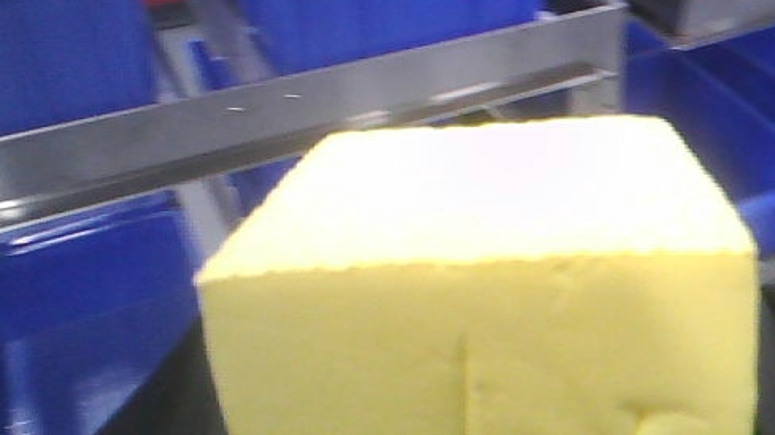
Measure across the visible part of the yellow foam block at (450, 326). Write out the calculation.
Real size ~ 5.8 cm
Edges: (204, 326), (758, 326)
Size in pixels = 758 - 204 = 554 px
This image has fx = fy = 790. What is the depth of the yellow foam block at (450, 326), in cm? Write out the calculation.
Depth = focal length * real size / size in pixels = 790 * 5.8 / 554 = 8.3 cm
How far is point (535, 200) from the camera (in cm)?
8.9
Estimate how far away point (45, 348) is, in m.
1.587
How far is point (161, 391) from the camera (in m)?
0.094
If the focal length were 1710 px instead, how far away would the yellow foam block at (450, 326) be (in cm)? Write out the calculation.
Depth = focal length * real size / size in pixels = 1710 * 5.8 / 554 = 17.9 cm
